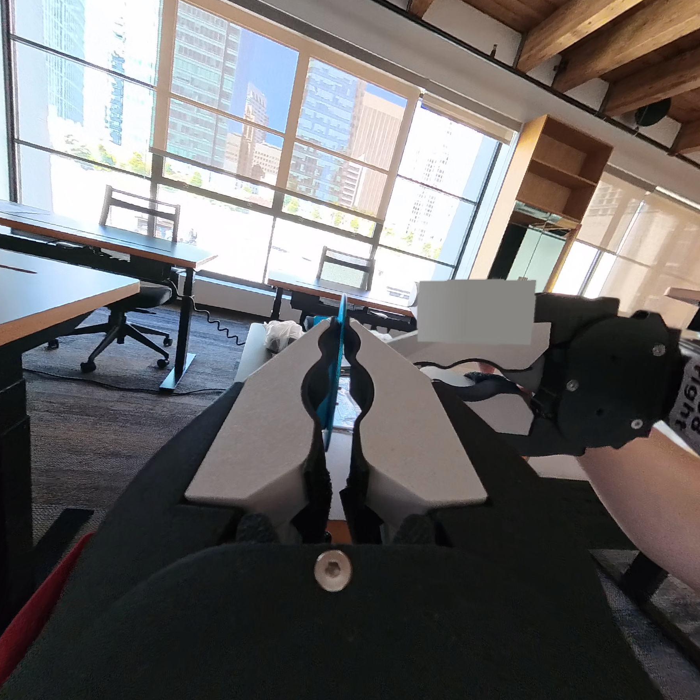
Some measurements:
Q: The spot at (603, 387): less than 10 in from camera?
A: Yes.
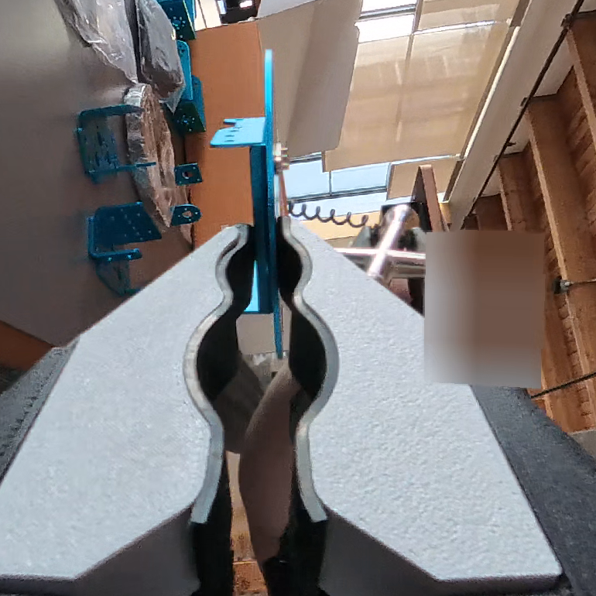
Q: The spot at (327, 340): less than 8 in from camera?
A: Yes.
